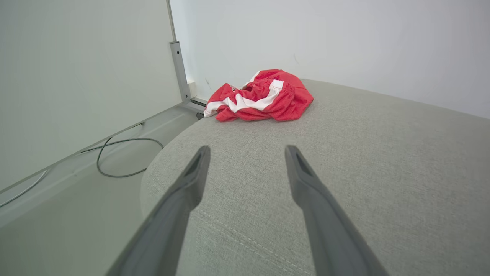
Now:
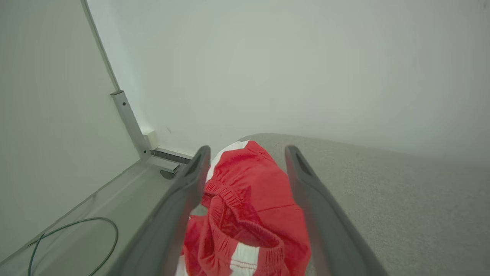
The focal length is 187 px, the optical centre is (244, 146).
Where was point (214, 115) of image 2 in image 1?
[249, 67]
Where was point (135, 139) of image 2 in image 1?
[180, 83]
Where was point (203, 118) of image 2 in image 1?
[239, 69]
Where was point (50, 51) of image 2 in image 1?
out of view
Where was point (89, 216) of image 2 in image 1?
[139, 138]
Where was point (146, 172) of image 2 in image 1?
[184, 115]
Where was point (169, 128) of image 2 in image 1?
[209, 78]
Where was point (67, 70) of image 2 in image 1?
[144, 16]
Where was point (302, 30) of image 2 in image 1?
out of view
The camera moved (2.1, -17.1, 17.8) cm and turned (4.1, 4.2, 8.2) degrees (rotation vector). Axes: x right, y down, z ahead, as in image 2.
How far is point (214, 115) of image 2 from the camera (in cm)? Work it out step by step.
In image 1: (249, 67)
Lens distortion: small
With the camera's turn undone = (249, 67) rotated by (-4.1, -4.2, -8.2) degrees = (225, 83)
Parallax in y = 83 - 115 = -32 px
Pixels from centre = 83 - 146 = -63 px
Depth = (focal length · move down - pixels from centre · move ahead) / parallax = (187 · (-17.1) - (-63) · 17.8) / (-32) = (-3197.7 - (-1121.4)) / (-32) = -2076.3 / (-32) = 64.9 cm
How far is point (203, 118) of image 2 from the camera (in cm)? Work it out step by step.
In image 1: (239, 69)
Lens distortion: small
With the camera's turn undone = (239, 69) rotated by (-4.1, -4.2, -8.2) degrees = (216, 86)
Parallax in y = 86 - 118 = -32 px
Pixels from centre = 86 - 146 = -60 px
Depth = (focal length · move down - pixels from centre · move ahead) / parallax = (187 · (-17.1) - (-60) · 17.8) / (-32) = (-3197.7 - (-1068)) / (-32) = -2129.7 / (-32) = 66.6 cm
